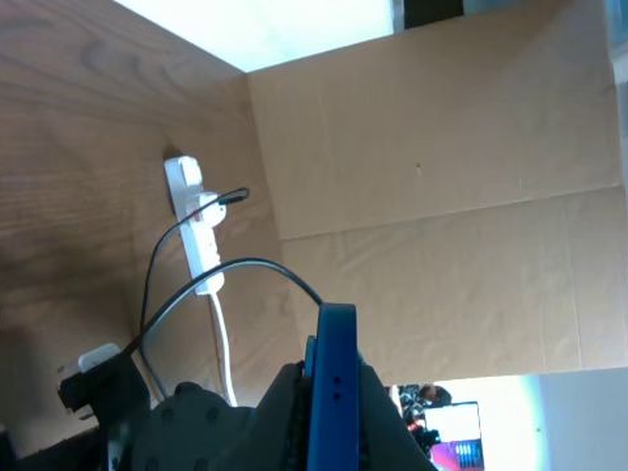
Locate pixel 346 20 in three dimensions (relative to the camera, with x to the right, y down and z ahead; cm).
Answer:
(6.1, -40.7, 80.0)

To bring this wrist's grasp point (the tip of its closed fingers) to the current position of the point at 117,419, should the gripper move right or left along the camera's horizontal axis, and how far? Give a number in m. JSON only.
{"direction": "left", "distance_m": 0.137}

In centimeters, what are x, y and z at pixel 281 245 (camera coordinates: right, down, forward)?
(-7.7, 2.4, 105.1)

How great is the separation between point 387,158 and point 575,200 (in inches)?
15.89

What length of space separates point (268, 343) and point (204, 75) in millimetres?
547

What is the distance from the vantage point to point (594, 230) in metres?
0.865

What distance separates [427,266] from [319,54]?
539 mm

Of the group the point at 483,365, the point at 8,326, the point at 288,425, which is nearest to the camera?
the point at 288,425

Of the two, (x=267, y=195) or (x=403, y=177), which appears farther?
(x=267, y=195)

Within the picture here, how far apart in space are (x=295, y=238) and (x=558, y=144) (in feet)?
2.011

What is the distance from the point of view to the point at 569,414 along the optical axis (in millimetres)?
3255

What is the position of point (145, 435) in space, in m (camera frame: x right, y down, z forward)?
(-0.094, 0.112, 0.241)

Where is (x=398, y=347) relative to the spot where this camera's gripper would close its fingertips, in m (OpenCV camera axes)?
(0.201, 0.236, 0.921)

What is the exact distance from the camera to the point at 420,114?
0.917 m

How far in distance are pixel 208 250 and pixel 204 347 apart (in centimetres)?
14.7

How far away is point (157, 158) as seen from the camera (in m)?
0.612

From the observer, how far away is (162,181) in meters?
0.615

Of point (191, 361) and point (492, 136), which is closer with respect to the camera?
point (191, 361)

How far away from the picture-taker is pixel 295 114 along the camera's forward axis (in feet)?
3.262

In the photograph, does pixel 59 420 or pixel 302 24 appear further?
pixel 302 24

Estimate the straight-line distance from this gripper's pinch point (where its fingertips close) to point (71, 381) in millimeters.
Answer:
266

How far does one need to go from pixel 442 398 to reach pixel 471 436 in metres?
0.292

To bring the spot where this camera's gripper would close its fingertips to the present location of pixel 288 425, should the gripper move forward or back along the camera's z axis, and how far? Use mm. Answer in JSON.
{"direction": "back", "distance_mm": 26}

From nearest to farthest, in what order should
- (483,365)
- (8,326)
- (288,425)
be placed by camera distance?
(288,425) < (8,326) < (483,365)

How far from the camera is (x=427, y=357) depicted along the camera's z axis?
100.3cm

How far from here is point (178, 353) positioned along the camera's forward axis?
22.86 inches

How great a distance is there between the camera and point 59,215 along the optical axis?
16.82 inches
